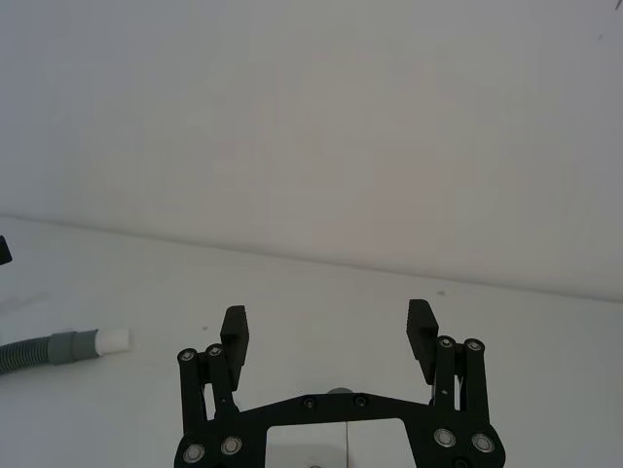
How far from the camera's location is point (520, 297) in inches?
17.17

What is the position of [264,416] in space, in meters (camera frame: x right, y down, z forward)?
(-0.014, 0.053, 0.111)

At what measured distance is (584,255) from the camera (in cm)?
42.6

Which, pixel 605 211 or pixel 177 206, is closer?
pixel 605 211

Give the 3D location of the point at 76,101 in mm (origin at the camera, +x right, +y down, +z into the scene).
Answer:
(-305, -170, 488)

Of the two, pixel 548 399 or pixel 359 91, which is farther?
pixel 359 91

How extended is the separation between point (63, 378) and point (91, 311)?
10.0 centimetres

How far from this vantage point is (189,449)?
0.100 meters

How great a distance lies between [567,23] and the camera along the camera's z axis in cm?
34.3

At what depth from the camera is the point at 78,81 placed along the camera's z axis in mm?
473

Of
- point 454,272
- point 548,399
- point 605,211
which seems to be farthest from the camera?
point 454,272

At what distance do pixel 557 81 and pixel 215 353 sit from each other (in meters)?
0.399

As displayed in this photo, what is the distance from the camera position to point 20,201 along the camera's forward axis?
1.964ft

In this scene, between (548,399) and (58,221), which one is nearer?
(548,399)

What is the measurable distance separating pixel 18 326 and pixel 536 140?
22.17 inches

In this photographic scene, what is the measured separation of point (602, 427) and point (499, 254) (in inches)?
8.43

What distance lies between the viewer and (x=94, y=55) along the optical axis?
450 millimetres

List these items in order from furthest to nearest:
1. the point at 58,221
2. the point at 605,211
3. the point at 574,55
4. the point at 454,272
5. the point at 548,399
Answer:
the point at 58,221 > the point at 454,272 > the point at 605,211 > the point at 574,55 > the point at 548,399

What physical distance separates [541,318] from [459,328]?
0.090 meters

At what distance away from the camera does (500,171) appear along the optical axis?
0.415 meters

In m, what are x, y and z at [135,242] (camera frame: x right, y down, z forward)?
(-0.256, 0.012, 0.550)

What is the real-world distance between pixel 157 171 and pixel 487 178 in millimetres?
417

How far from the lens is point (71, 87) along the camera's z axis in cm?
47.9
